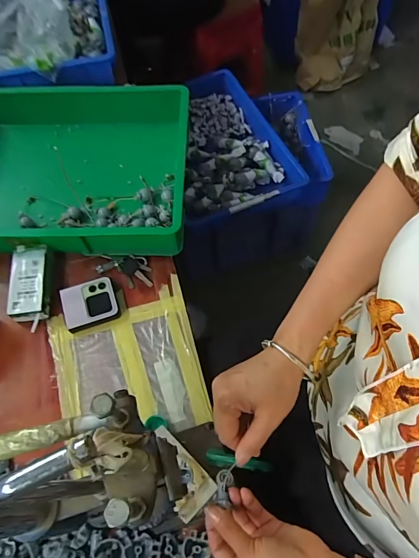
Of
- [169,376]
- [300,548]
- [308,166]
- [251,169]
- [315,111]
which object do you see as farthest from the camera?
[315,111]

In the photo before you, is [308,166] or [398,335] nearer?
[398,335]

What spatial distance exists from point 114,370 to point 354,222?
1.397 ft

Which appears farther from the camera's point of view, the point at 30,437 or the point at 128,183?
the point at 128,183

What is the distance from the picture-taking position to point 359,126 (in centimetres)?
209.4

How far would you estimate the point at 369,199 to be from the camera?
14.43 inches

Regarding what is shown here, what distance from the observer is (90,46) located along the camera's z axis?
106.6cm

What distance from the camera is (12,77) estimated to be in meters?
0.902

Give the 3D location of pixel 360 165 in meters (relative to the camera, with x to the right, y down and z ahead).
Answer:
(0.712, -0.533, 1.814)

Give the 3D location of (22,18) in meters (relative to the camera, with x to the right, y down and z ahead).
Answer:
(-0.451, -0.628, 0.964)

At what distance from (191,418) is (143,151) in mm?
591

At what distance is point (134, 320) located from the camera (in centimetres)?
64.4

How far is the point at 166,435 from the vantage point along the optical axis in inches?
19.39

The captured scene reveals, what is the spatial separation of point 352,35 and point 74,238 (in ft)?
7.096

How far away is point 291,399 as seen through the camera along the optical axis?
0.340 metres

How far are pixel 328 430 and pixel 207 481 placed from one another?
0.175 metres

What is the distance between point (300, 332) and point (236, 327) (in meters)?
1.101

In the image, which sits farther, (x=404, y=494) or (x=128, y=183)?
(x=128, y=183)

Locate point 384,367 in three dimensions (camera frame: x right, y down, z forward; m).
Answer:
(0.132, 0.067, 0.280)

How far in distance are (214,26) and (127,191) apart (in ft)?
4.089

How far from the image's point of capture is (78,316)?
2.069ft

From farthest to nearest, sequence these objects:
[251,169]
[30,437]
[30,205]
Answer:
[251,169], [30,205], [30,437]

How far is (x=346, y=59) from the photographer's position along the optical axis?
215.6 centimetres
